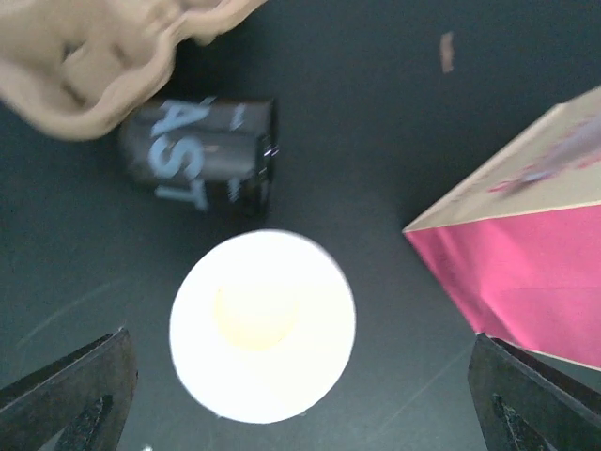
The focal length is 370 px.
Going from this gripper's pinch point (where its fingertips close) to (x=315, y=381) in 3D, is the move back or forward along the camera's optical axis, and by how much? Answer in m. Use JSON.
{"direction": "forward", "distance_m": 0.086}

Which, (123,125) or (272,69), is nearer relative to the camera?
(123,125)

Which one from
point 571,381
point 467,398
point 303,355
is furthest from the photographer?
point 467,398

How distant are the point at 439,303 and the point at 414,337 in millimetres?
37

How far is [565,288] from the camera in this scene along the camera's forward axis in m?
0.194

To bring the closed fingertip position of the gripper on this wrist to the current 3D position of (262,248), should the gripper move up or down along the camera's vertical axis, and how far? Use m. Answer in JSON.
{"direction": "up", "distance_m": 0.023}

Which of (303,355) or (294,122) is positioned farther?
(294,122)

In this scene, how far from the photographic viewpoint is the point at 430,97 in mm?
334

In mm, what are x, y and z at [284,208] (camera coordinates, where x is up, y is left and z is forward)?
(16, 14, 297)

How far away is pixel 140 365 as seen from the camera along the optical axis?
26.3 centimetres

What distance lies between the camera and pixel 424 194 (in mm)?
319

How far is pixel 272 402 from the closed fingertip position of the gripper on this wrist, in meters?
0.097

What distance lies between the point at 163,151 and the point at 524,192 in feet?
0.703

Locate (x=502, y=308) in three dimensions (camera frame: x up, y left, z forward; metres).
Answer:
(-0.055, -0.137, 0.249)

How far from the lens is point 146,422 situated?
259 millimetres

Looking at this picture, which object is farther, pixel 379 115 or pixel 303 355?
pixel 379 115

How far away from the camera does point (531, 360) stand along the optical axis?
76 mm

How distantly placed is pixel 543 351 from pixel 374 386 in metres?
0.121

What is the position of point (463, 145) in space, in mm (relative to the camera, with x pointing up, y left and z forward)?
(75, -147, 332)

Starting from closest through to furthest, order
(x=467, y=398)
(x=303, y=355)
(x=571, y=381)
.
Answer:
(x=571, y=381), (x=303, y=355), (x=467, y=398)

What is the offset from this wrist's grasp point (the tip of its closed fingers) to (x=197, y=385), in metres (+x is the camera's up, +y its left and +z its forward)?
(-0.038, 0.048, 0.070)

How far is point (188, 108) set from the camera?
0.743 feet

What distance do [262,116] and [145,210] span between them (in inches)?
4.83

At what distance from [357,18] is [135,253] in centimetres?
28.0

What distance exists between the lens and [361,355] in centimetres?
29.1

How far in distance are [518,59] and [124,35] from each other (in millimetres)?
351

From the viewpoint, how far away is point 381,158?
317 mm
